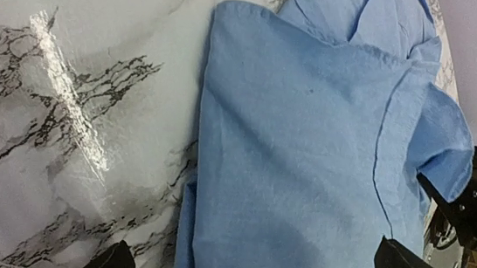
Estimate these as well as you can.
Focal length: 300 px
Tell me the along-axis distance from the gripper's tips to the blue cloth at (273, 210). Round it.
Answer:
4 cm
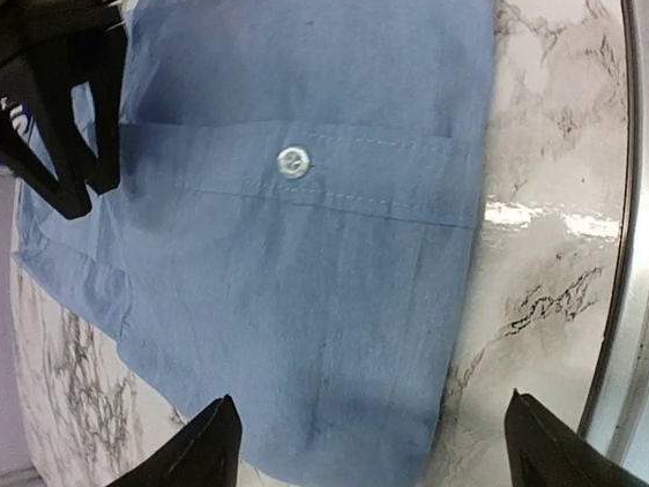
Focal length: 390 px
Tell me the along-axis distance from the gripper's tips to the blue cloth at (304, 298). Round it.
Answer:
6 cm
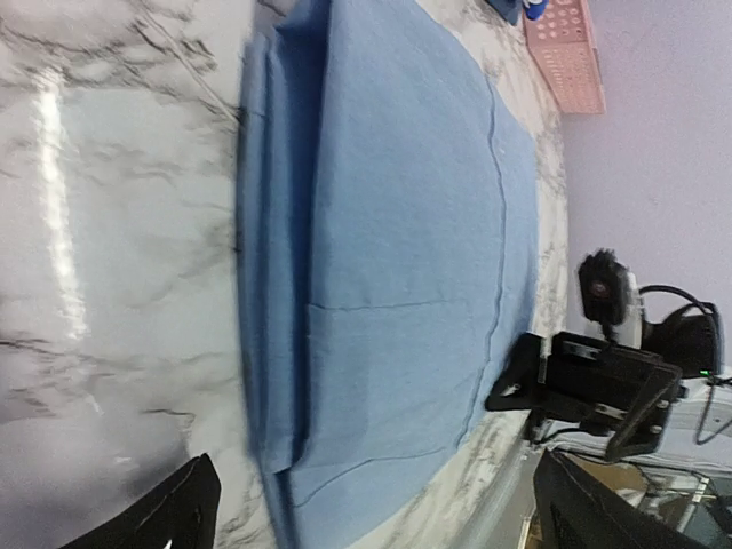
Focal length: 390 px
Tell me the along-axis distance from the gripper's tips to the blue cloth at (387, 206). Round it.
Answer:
6 cm
